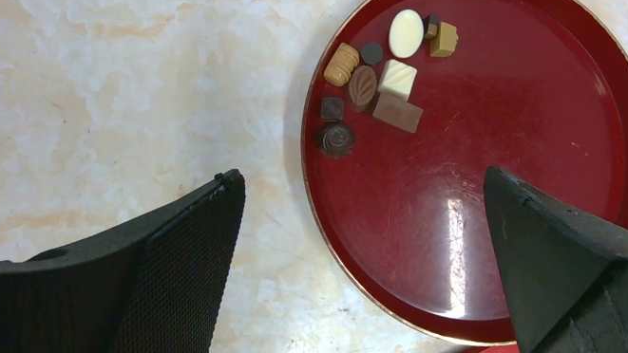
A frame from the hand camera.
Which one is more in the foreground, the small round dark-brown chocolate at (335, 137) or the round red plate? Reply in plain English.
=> The small round dark-brown chocolate is closer.
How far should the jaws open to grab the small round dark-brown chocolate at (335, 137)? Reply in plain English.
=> About 0.028 metres.
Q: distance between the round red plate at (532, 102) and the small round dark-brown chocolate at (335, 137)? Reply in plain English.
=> Straight line: 0.180 metres.
